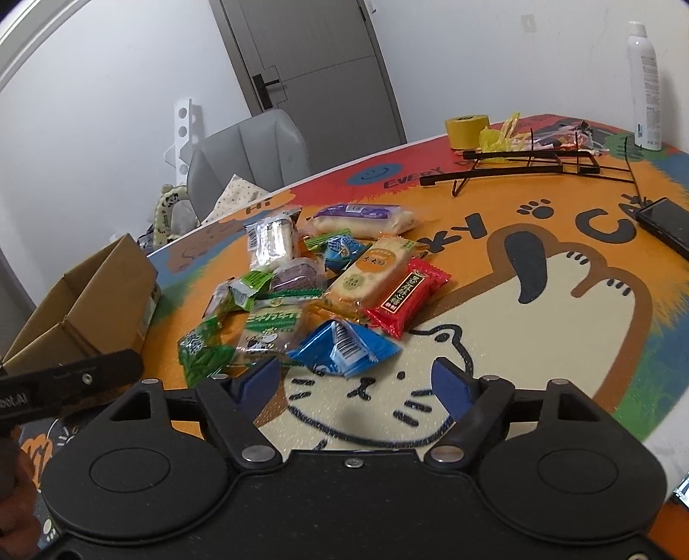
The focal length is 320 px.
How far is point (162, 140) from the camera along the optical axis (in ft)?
5.266

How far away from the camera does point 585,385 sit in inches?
5.46

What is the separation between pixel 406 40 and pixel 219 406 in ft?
5.726

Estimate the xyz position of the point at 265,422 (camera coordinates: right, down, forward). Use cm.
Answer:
(-5.6, 8.8, 18.9)

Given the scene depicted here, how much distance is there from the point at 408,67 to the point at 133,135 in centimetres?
169.4

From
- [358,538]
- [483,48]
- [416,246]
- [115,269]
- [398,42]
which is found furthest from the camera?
[398,42]

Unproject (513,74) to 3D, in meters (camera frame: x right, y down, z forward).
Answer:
(0.490, -0.640, 0.738)

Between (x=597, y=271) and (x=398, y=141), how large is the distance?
79.40 inches

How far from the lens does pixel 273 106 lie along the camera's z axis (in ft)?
5.556

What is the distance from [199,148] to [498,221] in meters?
1.122

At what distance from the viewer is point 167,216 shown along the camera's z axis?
1542mm

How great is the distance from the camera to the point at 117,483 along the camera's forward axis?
0.038 meters

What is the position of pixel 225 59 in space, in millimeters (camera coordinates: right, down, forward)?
(-763, -1341, 1459)

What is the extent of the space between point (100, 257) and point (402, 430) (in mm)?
440

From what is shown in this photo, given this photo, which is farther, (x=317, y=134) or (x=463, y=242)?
(x=317, y=134)

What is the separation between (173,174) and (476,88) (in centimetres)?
177.5

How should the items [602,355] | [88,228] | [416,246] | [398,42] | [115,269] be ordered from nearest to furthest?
1. [602,355]
2. [416,246]
3. [115,269]
4. [398,42]
5. [88,228]

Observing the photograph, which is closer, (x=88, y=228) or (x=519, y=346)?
(x=519, y=346)

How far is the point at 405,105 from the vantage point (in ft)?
5.564

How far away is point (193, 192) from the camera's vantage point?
3.323ft

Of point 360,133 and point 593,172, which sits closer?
point 593,172

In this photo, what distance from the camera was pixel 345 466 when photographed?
0.179 feet

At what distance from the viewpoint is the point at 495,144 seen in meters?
0.412
